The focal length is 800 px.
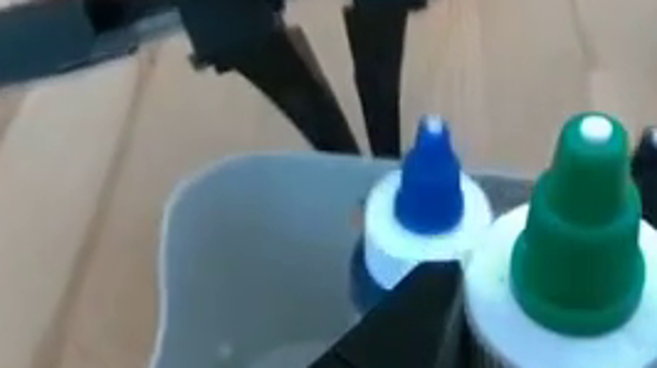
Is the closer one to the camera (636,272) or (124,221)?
(636,272)

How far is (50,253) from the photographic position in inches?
11.59

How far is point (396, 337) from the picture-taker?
3.11 inches

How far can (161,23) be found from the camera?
9.44 inches

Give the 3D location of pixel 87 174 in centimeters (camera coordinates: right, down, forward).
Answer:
(-8.6, -0.4, 31.8)

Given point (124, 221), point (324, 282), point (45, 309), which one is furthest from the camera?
point (124, 221)

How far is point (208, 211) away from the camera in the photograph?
0.21 metres

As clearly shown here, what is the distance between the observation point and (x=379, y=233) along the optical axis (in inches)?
6.55

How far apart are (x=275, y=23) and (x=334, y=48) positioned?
13.6 centimetres

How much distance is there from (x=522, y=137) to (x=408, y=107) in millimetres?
49

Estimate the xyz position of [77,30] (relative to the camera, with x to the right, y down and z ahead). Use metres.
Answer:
(-0.066, -0.042, 0.231)

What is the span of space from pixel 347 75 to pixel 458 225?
0.20 m

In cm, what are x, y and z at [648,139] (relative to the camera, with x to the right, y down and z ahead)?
(6.2, -0.9, 14.8)

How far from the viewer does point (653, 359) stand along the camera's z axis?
0.263 feet

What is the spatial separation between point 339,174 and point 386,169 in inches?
0.48

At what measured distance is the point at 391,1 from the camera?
0.23 meters

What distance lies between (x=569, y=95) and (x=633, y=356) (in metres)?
0.27

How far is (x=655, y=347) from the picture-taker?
81 mm

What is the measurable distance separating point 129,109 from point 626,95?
208 millimetres

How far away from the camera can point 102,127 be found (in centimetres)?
33.5

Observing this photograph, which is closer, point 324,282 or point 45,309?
point 324,282

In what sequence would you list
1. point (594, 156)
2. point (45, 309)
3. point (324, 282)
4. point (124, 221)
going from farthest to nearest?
point (124, 221)
point (45, 309)
point (324, 282)
point (594, 156)

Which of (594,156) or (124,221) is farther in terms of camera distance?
(124,221)
